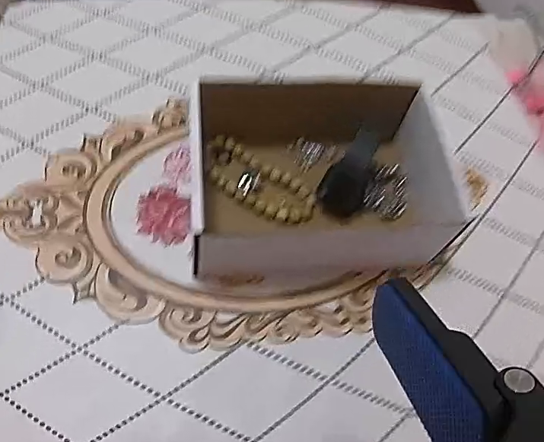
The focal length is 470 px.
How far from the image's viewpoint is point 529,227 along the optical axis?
0.382 m

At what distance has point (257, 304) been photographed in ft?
1.042

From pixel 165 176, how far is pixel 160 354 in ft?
0.451

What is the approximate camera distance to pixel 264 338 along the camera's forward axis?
12.12 inches

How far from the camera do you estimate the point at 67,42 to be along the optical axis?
40.4cm

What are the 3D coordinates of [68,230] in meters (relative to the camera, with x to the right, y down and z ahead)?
(-0.147, 0.010, 0.317)

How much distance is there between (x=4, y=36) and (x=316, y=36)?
1.080 feet

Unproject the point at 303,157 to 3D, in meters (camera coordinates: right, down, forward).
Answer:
(0.026, -0.050, 0.377)

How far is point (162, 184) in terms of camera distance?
0.349 m

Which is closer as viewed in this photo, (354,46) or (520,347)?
(520,347)

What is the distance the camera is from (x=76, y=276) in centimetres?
30.4

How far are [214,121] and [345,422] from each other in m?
0.238

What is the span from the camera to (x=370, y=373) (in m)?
0.307

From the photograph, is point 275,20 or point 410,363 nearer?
point 410,363

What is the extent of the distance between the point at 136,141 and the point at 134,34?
0.135 metres

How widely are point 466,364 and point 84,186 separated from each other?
31.6 cm

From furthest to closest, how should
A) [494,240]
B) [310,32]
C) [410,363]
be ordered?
[310,32] > [494,240] > [410,363]

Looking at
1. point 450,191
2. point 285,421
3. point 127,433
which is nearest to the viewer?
point 127,433

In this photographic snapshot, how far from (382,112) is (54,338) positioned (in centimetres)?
29.6

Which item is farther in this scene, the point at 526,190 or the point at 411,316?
the point at 526,190

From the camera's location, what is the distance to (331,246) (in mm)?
290

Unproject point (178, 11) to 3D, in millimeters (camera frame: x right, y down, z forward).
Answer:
(-94, -218, 446)

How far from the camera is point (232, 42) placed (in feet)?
1.419
